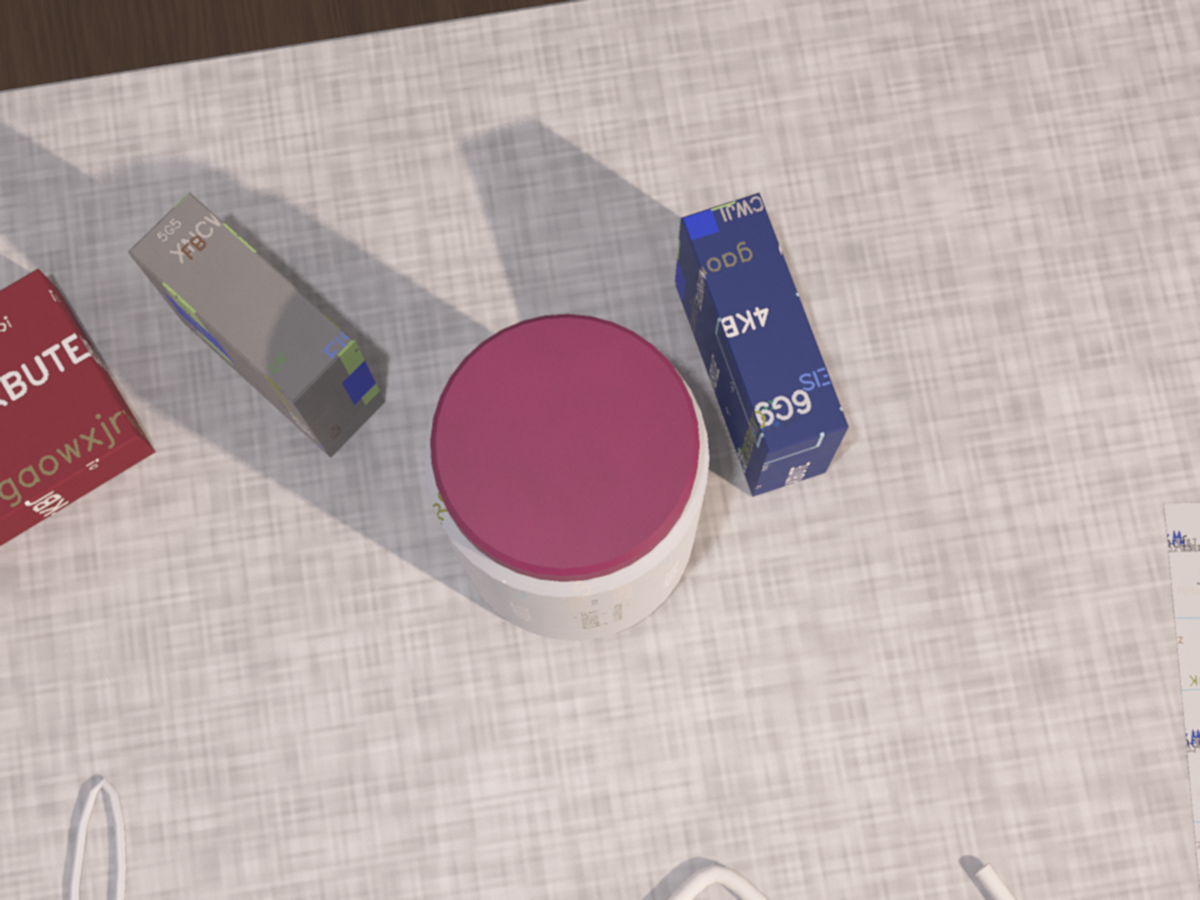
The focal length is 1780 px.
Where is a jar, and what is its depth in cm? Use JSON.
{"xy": [568, 474], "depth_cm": 53.7}
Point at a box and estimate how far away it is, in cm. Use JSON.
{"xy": [259, 324], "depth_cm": 60.0}
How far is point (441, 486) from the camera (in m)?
0.54
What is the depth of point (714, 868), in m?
0.63
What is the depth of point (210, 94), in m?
0.71
